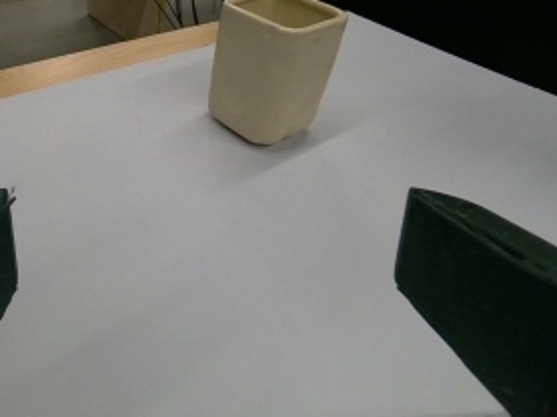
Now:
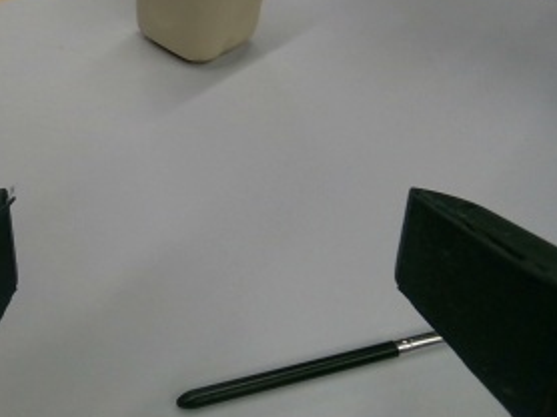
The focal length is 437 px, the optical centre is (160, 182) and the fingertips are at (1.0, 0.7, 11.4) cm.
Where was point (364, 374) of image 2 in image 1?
out of view
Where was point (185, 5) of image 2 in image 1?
[256, 95]
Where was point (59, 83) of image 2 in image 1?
[135, 152]
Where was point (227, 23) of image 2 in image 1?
[290, 113]
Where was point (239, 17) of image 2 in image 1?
[301, 109]
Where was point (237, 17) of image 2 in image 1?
[299, 109]
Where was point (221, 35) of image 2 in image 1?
[284, 122]
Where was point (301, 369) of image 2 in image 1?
out of view
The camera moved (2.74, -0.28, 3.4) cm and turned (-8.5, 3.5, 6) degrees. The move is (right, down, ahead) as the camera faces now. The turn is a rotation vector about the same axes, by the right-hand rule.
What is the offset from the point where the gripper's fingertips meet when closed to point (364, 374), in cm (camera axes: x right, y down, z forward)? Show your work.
Same point in image 1: out of view, so can't triangulate
Estimated depth ≈ 19.5 cm
Right of the camera ≈ 9.2 cm
Down from the camera ≈ 8.7 cm
From the fingertips = (right, down, depth) − fingertips = (9.2, 8.7, 19.5) − (1.0, 0.7, 11.4) = (8.2, 8.0, 8.1) cm
Would closing now pinch that exact spot? no
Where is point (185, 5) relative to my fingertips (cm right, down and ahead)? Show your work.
Same point in image 1: (256, 95)
Lens distortion: small
Corrected for the turn = (256, 95) rotated by (8.5, -3.5, -6) degrees = (219, 18)
Shift in x = 219 − 185 = 34 px
Pixels from centre = 219 − 160 = 59 px
Depth = (focal length × move right − pixels from centre × move ahead) ÷ shift = (437 × 2.74 − 59 × 3.4) ÷ 34 = (1197.38 − 200.6) ÷ 34 = 996.78 ÷ 34 = 29.3 cm
Right of the camera = (x − centre x) × depth ÷ focal length = (185 − 160) × 29.3 ÷ 437 = 1.7 cm
Down from the camera = (y − centre y) × depth ÷ focal length = (5 − 182) × 29.3 ÷ 437 = -11.9 cm
From the fingertips = (right, down, depth) − fingertips = (1.7, -11.9, 29.3) − (1.0, 0.7, 11.4) = (0.7, -12.6, 17.9) cm
Would closing now pinch that exact spot? no
